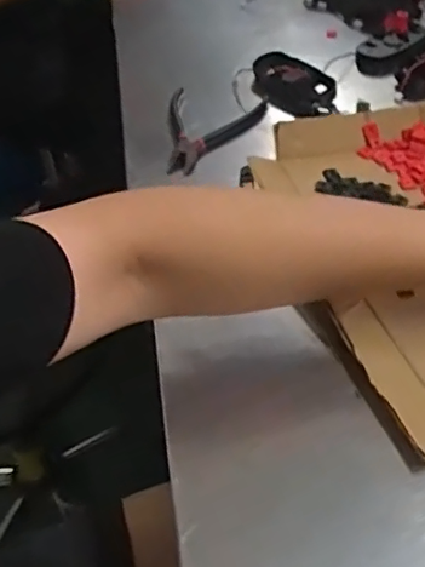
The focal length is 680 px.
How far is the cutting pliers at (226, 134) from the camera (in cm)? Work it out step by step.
Edges: (167, 112), (267, 112)
Real size across the view ≈ 10.4 cm
Size in the image = 267 - 167 = 100 px
Depth = focal length × real size / size in the image = 680 × 10.4 / 100 = 70.7 cm
